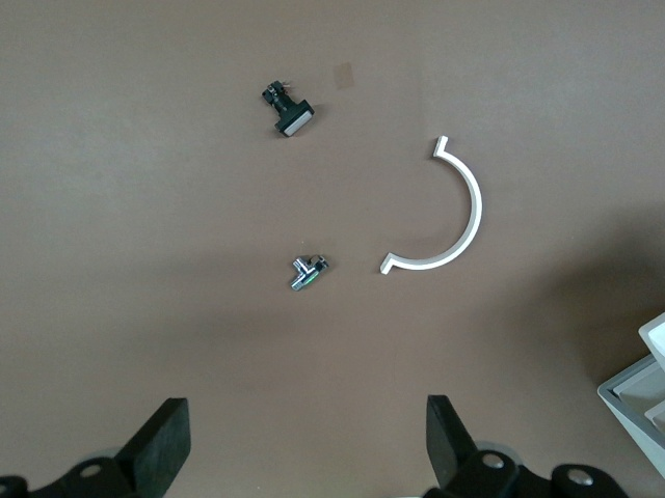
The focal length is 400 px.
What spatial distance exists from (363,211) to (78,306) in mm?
442

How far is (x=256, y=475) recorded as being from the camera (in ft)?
2.093

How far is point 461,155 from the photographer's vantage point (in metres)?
0.526

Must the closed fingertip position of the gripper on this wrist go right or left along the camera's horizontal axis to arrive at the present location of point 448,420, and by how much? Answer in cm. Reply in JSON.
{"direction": "right", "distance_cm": 4.6}

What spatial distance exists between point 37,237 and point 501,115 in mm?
660

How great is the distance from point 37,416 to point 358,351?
518mm

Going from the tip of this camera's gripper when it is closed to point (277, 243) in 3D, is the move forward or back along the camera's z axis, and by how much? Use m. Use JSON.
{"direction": "forward", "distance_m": 0.395}

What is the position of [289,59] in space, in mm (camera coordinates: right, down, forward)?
(-59, -247, 510)

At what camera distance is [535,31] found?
492mm

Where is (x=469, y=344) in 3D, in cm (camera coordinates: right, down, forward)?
(19.2, 13.2, 57.9)

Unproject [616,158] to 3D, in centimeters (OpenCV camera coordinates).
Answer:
(36.5, -12.4, 51.9)

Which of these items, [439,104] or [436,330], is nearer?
[439,104]

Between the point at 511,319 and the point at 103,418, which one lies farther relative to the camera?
the point at 103,418

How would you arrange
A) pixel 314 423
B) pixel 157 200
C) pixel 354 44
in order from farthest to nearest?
pixel 314 423 > pixel 157 200 > pixel 354 44

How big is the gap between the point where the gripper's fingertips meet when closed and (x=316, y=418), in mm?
488

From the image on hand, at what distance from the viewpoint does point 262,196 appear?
547mm

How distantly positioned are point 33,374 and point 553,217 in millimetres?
798

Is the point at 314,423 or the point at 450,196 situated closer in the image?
the point at 450,196

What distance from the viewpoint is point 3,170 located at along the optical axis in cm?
55.5

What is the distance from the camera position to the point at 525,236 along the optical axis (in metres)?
0.544

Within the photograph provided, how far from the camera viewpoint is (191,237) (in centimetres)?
56.3

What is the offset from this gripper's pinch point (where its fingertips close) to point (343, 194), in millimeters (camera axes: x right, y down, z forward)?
(21, -142, 378)

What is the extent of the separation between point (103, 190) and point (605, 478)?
0.617 m

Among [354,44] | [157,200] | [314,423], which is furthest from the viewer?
[314,423]

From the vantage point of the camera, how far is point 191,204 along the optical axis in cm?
55.4

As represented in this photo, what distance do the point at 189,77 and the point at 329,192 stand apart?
0.235 metres

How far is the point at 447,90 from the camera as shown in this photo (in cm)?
51.0
